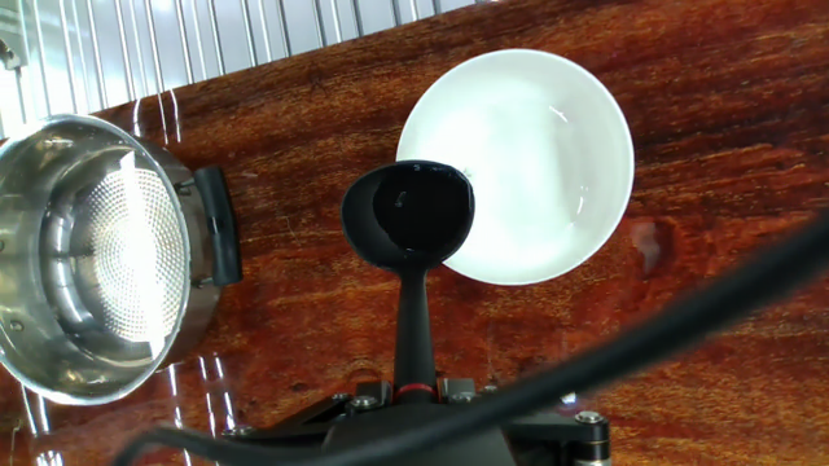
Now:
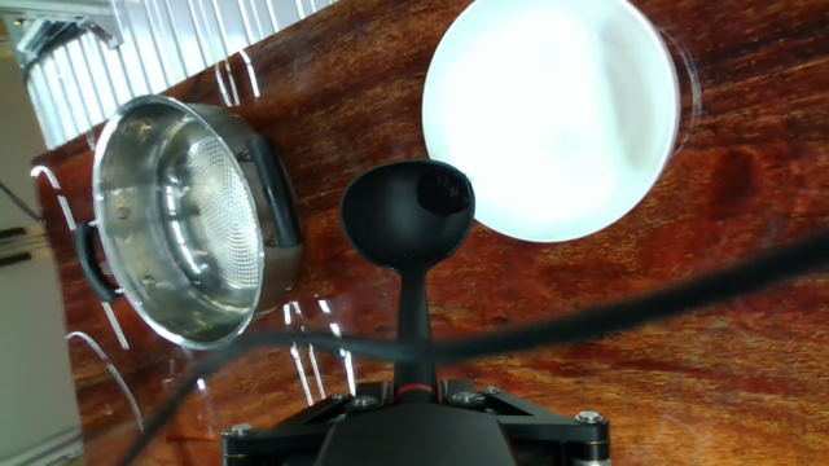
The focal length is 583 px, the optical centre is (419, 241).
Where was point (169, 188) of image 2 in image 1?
[61, 220]
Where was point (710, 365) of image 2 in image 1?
[633, 413]
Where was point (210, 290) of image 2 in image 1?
[93, 343]
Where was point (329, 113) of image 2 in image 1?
[272, 158]
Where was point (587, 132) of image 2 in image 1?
[535, 195]
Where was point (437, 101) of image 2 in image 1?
[410, 149]
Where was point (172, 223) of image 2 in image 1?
[56, 261]
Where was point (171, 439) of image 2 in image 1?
out of view
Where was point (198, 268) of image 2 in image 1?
[80, 316]
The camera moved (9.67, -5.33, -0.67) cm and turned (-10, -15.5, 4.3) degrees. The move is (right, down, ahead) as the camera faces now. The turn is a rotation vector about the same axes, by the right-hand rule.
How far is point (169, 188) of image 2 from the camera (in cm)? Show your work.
In image 1: (61, 220)
Lens distortion: small
Corrected for the turn = (61, 220) rotated by (10, 15.5, -4.3) degrees = (243, 143)
Parallax in x = 243 - 169 = 74 px
Pixels from centre = 243 - 419 = -176 px
Depth = (focal length * move right - pixels from centre * move ahead) / parallax = (583 * 9.67 - (-176) * (-0.67)) / 74 = (5637.61 - 117.92) / 74 = 5519.69 / 74 = 74.6 cm
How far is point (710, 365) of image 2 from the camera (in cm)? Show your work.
In image 1: (633, 413)
Lens distortion: small
Corrected for the turn = (633, 413) rotated by (10, 15.5, -4.3) degrees = (836, 299)
Parallax in x = 836 - 710 = 126 px
Pixels from centre = 836 - 419 = 417 px
Depth = (focal length * move right - pixels from centre * move ahead) / parallax = (583 * 9.67 - 417 * (-0.67)) / 126 = (5637.61 - (-279.39)) / 126 = 5917 / 126 = 47.0 cm
